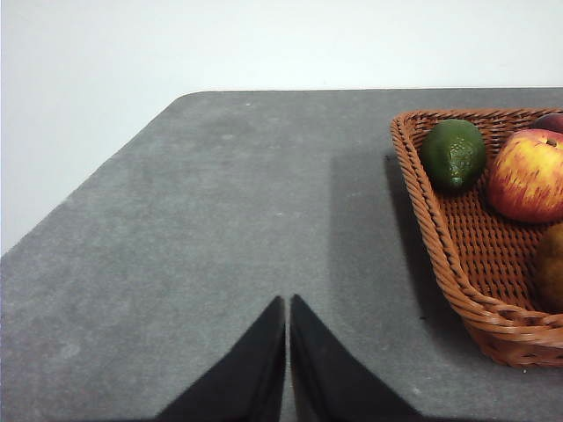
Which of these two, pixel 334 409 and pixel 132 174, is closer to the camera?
pixel 334 409

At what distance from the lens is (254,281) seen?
300mm

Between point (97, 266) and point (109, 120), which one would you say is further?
point (109, 120)

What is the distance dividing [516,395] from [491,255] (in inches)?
4.32

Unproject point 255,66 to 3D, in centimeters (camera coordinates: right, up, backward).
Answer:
(-5.6, 25.0, -68.8)

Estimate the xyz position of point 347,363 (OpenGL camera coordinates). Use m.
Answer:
(0.012, -0.031, -0.083)

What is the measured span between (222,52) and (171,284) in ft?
1.641

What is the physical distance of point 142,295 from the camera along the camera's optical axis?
291mm

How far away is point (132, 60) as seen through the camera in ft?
2.286

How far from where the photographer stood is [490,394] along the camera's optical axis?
0.218 meters

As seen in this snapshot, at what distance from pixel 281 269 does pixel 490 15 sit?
0.570m

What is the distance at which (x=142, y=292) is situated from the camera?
29.5 centimetres

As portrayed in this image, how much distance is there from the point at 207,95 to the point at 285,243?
1.546 ft

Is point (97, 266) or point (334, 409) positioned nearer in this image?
point (334, 409)

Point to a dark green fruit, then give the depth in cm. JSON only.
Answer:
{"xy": [452, 153], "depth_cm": 34.8}

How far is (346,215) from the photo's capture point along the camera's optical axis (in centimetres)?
36.9

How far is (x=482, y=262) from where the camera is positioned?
0.965 ft

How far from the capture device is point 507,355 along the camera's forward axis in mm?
221

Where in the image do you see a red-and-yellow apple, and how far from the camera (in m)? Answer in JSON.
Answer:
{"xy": [527, 173], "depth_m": 0.297}
